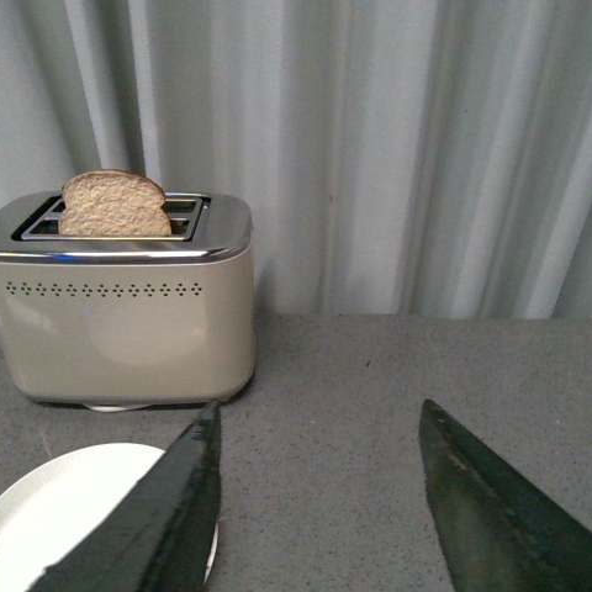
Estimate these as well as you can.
Still short of the bread at (110, 202) after the jaws advance 20 centimeters straight ahead?
A: Yes B: No
Answer:
A
Is it a move to the right to line the TCP up with the bread at (110, 202)?
A: No B: Yes
Answer:
A
Relative to my fingertips, how far to the side is the toaster?
A: right: 15.3 centimeters B: left: 15.3 centimeters
Answer:
B
